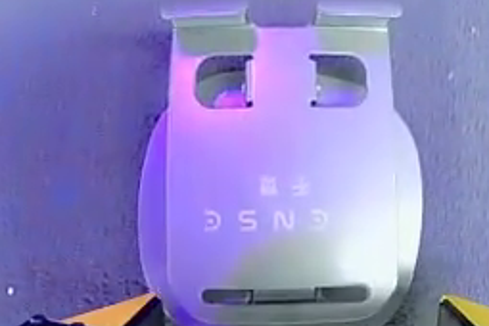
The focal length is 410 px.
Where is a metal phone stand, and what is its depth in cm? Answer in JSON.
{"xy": [280, 198], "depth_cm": 9.8}
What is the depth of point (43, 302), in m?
0.108
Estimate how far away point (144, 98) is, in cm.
11.7
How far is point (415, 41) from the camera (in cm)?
12.4
